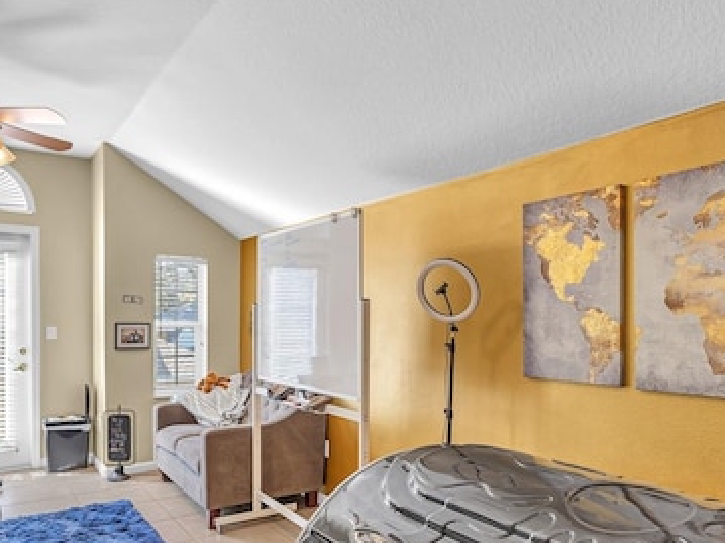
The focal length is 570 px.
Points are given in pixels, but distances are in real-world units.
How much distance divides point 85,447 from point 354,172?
3672 millimetres

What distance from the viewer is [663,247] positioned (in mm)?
2215

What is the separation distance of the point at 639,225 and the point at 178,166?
3763 millimetres

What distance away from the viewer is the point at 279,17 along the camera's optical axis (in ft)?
8.84

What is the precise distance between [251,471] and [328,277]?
1.50 metres

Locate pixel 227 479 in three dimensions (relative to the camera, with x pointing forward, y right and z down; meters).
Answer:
(3.82, -0.90, 1.41)

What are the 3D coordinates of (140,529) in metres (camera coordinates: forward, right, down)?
(3.72, -1.45, 1.71)

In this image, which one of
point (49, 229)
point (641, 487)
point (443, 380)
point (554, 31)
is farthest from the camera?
point (49, 229)

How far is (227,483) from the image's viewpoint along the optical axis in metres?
3.82

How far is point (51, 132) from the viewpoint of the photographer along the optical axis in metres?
4.79

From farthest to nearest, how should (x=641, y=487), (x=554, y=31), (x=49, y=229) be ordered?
1. (x=49, y=229)
2. (x=554, y=31)
3. (x=641, y=487)

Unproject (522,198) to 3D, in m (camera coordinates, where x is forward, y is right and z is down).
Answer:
(2.87, 0.81, -0.35)

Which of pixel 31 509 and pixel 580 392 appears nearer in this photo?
pixel 580 392

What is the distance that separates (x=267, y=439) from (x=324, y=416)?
46cm

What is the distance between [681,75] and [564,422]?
4.91 ft

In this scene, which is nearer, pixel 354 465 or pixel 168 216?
pixel 354 465

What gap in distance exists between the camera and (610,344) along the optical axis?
2365mm

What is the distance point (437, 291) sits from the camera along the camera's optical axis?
122 inches

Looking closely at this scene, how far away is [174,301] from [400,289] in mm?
2832

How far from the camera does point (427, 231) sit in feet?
11.3

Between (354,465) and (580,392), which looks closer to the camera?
(580,392)

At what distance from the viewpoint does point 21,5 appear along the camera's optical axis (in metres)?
2.88

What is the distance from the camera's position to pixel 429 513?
1.69 metres
